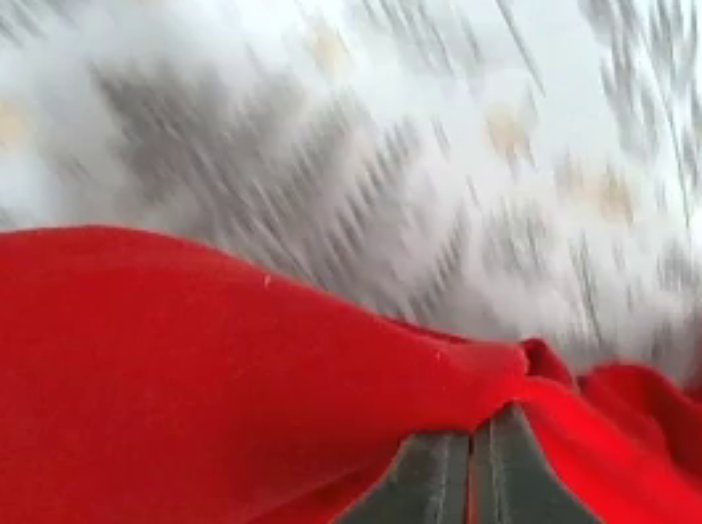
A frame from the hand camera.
Is it the case that pixel column 698, row 374 is closer to the camera than pixel column 64, row 86?
Answer:
no
Depth of pixel column 623, row 46 from the viewer? Give it in m.
Answer:
0.311 m
Please give distance of pixel column 623, row 46 from pixel column 266, row 191. Give it in m.
Answer:
0.116 m
Distance of pixel column 266, row 191 from the lens? Give it in m.
Answer:
0.303 m
Estimate how far pixel column 454, row 54 lies from pixel column 698, row 374 in the physical scene. Give it in m.
Answer:
0.136 m
Checking: how far is pixel column 298, row 75 from pixel column 64, row 86? Give it in m.
Answer:
0.062 m
Could you estimate how far pixel column 454, row 54 is from the camera? Give it in m.
Answer:
0.303 m
Please verify whether the lens is less than 0.21 m from pixel column 298, row 75.
Answer:
no
